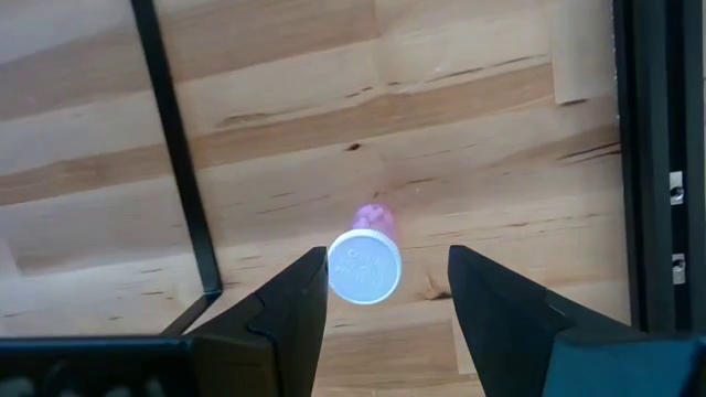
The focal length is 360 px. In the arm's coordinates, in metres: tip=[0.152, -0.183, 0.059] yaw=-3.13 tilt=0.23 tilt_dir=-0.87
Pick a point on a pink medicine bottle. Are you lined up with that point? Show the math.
Pink medicine bottle: pixel (365, 263)
Where the gripper would land: (397, 247)
Gap right in the image ~ -0.011 m
Gap up in the image ~ -0.006 m
Image right, in the arm's axes = (cos(yaw), sin(yaw)) = (cos(-3.13), sin(-3.13)) = (-1.000, -0.012)
Image up, in the arm's axes = (-sin(yaw), cos(yaw)) = (0.012, -1.000)
Move = gap right * image right + gap up * image up = -0.011 * (-1.000, -0.012) + (-0.006) * (0.012, -1.000) = (0.011, 0.006) m
Goal = tip + move = (0.152, -0.183) + (0.011, 0.006) = (0.163, -0.177) m
Distance to move = sqrt(0.011**2 + 0.006**2) = 0.013 m
Lined up (within 0.02 m)? 0.013 < 0.02, so yes
